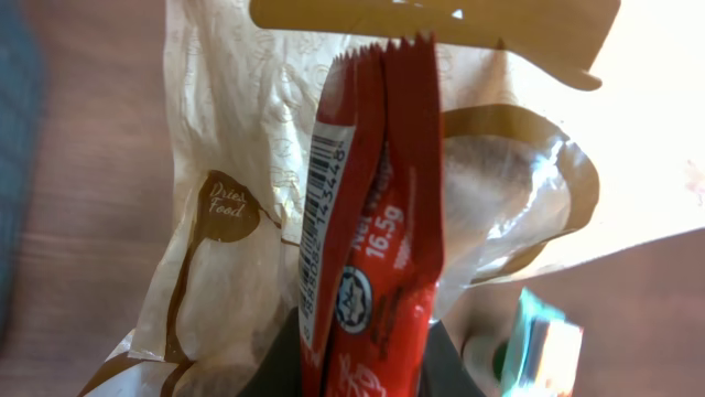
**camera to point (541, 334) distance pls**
roughly 41.6 centimetres

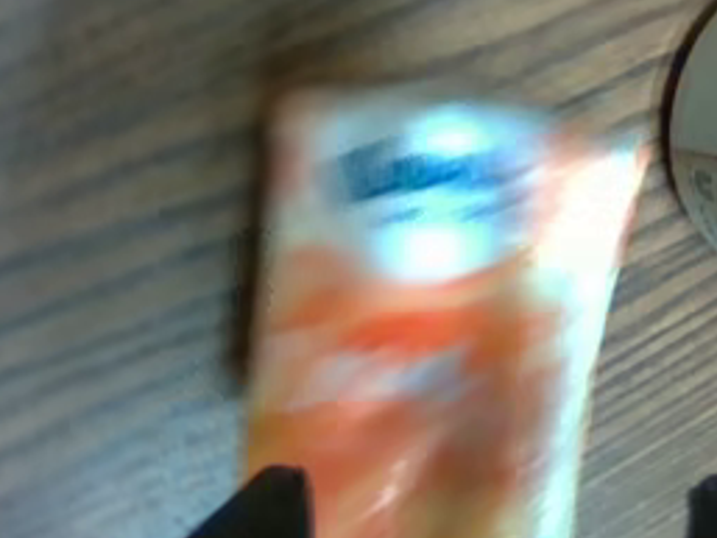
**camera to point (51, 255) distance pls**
roughly 15.8 centimetres

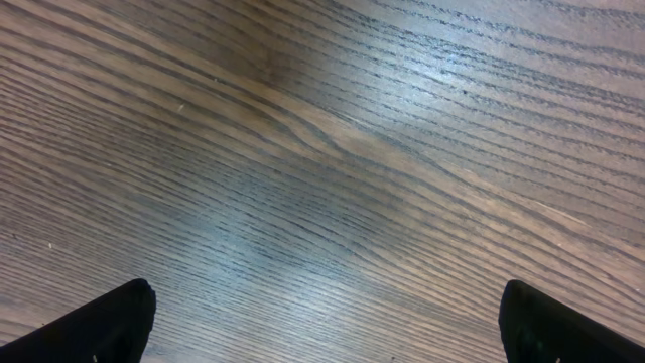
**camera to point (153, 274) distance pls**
roughly 17.2 centimetres

